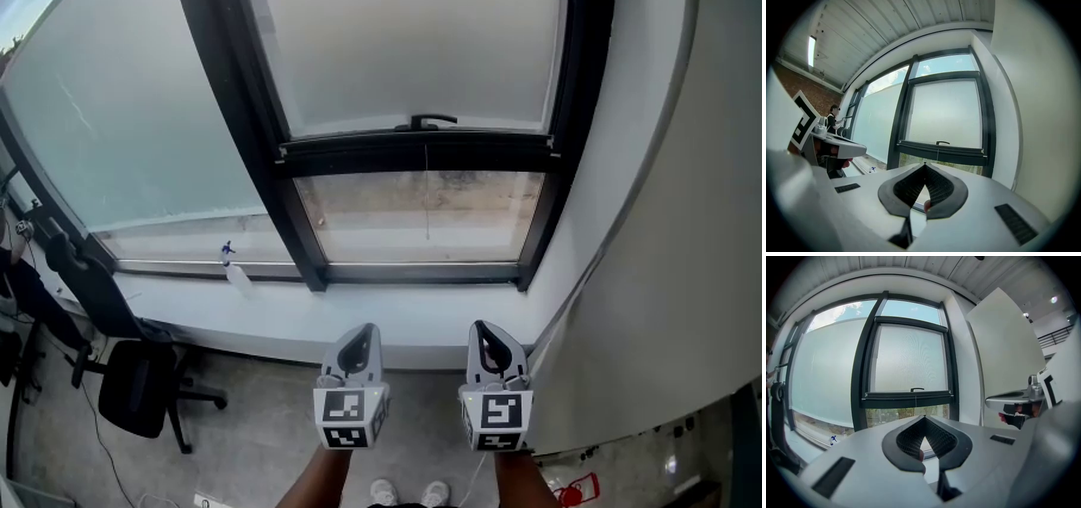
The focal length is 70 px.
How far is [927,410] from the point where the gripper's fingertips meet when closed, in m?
0.694

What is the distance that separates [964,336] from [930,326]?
38.5 centimetres

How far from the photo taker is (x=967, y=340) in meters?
0.588

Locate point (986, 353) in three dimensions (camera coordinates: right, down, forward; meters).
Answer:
(0.448, -0.199, 0.419)

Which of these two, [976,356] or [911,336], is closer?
[976,356]

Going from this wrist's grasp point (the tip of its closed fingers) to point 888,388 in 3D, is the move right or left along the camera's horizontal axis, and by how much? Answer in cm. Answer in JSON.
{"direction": "left", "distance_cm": 32.0}

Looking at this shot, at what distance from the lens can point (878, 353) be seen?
2.048 ft

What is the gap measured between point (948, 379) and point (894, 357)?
23.36 inches

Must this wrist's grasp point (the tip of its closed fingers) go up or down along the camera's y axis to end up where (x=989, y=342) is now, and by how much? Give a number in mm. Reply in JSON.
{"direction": "up", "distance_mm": 327}

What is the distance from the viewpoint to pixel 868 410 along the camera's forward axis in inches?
22.05

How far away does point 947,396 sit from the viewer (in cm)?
71.6

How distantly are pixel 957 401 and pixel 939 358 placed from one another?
19.60 inches

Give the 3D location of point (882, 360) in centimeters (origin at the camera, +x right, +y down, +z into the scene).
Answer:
(-39.4, -19.7, 62.9)

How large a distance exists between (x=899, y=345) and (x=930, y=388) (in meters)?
0.540

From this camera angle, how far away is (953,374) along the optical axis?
0.741m

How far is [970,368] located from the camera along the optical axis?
58.2 centimetres

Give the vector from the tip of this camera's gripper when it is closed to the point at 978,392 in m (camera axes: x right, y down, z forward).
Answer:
(0.416, 0.037, 0.397)

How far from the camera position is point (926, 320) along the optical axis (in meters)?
0.845

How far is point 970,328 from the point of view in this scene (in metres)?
0.548

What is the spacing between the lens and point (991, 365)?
0.396 m

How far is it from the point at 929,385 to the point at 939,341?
22.80 inches

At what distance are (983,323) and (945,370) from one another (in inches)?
22.40

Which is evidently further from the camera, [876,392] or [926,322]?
[926,322]

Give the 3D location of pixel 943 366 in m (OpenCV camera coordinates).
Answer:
(0.229, -0.168, 0.829)
